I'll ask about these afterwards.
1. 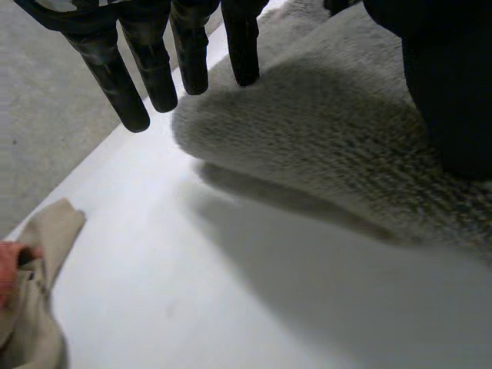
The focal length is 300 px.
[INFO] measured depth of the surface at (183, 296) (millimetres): 162
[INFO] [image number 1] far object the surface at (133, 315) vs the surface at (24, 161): surface at (24, 161)
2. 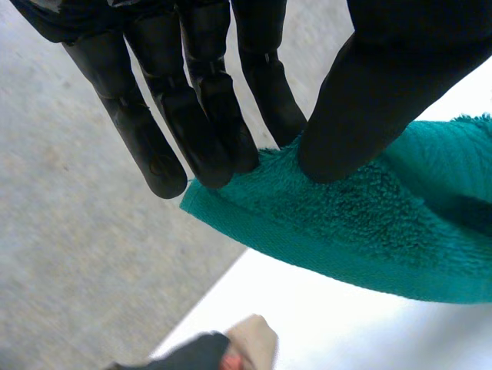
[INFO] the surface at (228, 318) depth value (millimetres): 487
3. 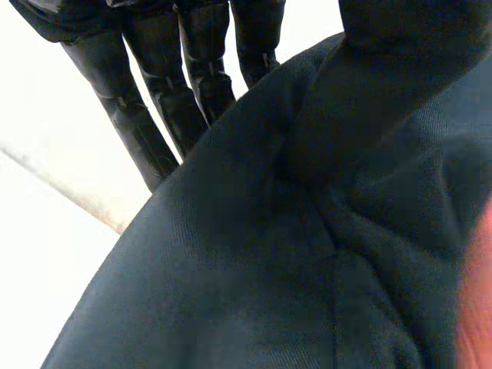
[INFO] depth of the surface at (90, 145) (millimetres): 491
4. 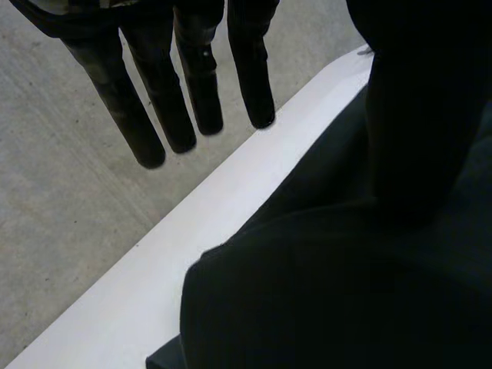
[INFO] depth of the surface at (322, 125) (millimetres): 410
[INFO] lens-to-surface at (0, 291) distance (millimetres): 388
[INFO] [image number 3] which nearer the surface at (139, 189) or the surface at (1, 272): surface at (1, 272)
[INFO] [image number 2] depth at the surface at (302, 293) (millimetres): 388
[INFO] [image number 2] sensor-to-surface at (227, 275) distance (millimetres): 643
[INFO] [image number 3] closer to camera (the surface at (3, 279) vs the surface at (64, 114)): surface at (3, 279)
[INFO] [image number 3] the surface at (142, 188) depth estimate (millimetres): 523
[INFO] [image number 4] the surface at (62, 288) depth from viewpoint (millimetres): 428
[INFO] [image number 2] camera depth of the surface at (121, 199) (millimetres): 598
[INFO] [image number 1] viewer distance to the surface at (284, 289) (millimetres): 139
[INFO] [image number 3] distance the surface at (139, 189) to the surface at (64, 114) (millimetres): 165
